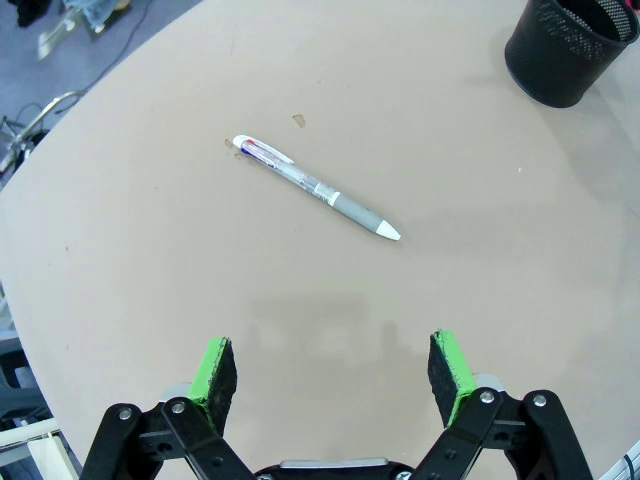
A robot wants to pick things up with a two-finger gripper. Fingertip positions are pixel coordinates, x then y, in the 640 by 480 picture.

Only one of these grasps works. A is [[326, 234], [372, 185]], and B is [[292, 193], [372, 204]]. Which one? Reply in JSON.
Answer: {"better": "A", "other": "slips"}

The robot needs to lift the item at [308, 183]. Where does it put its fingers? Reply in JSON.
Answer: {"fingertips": [[313, 212], [340, 178]]}

